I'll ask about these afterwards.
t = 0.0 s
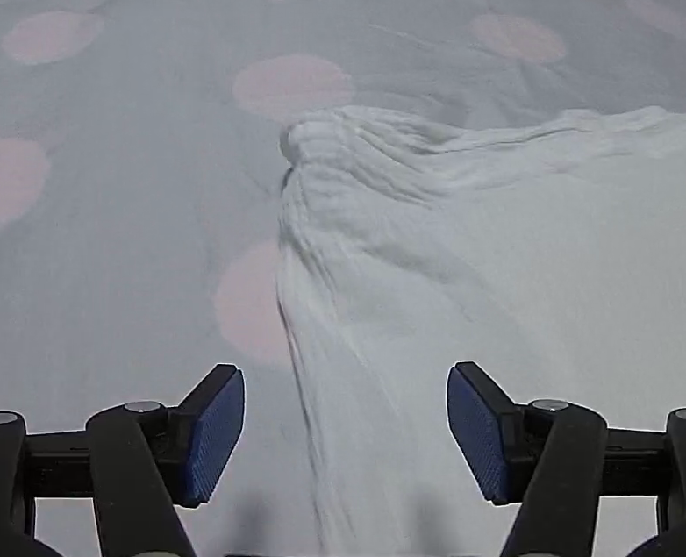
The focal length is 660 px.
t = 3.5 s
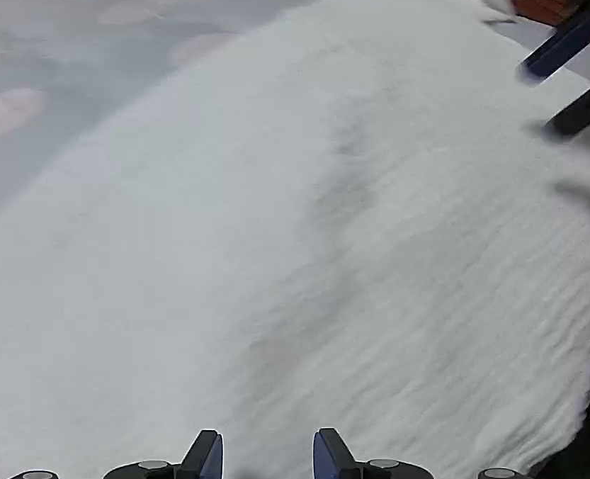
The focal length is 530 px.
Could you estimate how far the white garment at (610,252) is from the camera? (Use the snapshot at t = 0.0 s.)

The camera sees the white garment at (610,252) at a depth of 312 millimetres.

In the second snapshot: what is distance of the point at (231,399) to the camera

The point at (231,399) lies at roughly 229 millimetres from the camera.

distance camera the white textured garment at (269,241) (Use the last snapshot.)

The image puts the white textured garment at (269,241) at a depth of 280 millimetres.

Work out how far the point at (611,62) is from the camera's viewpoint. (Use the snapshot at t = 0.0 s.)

The camera is separated from the point at (611,62) by 432 millimetres.

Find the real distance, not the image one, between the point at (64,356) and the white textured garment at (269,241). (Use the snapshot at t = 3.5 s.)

The straight-line distance between the point at (64,356) and the white textured garment at (269,241) is 122 millimetres.

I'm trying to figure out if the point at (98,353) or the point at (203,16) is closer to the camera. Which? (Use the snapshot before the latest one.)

Looking at the point at (98,353) and the point at (203,16), the camera sits closer to the point at (98,353).

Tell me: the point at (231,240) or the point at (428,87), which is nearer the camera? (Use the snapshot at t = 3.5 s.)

Out of the point at (231,240) and the point at (428,87), closest to the camera is the point at (231,240).

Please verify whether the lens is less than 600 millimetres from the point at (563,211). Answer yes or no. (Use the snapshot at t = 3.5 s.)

yes

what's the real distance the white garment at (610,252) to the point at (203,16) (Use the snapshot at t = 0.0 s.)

Between the white garment at (610,252) and the point at (203,16), the distance is 303 millimetres.

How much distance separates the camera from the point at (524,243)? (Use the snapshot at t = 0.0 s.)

The estimated depth of the point at (524,243) from the camera is 310 millimetres.

